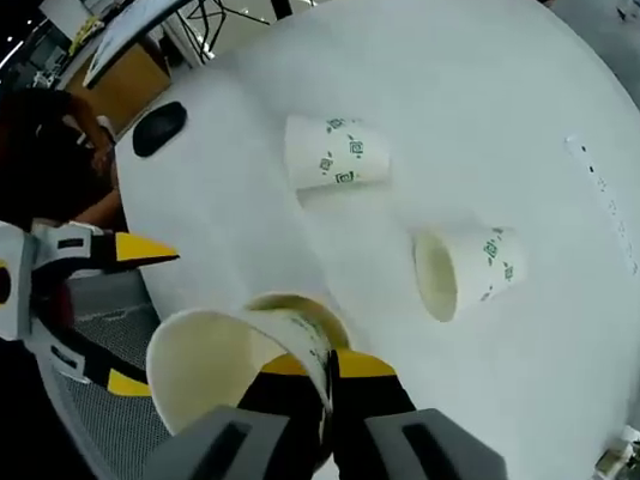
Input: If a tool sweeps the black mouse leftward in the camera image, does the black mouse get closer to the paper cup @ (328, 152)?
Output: no
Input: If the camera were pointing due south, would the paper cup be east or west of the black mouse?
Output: west
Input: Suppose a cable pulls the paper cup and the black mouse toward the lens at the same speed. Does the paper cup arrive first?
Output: yes
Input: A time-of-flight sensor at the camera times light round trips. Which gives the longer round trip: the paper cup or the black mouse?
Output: the black mouse
